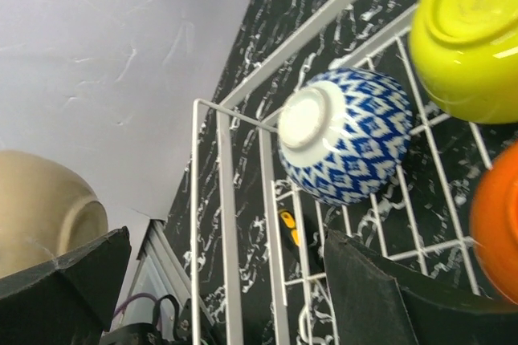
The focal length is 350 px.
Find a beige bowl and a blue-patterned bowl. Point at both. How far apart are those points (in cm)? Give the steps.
Beige bowl: pixel (20, 204), depth ≈ 20.8 cm
Blue-patterned bowl: pixel (344, 124), depth ≈ 24.5 cm
Gap across the image ≈ 21.3 cm
Depth gap = 24.5 - 20.8 = 3.7 cm
Straight-line distance = sqrt(gap across the image^2 + depth gap^2) = sqrt(21.3^2 + 3.7^2) = 21.6 cm
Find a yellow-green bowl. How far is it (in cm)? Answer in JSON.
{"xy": [495, 48], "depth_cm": 17.4}
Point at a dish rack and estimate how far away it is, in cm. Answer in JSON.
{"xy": [389, 36], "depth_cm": 27.7}
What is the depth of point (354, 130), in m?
0.24
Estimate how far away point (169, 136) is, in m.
0.63
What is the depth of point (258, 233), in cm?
43.9
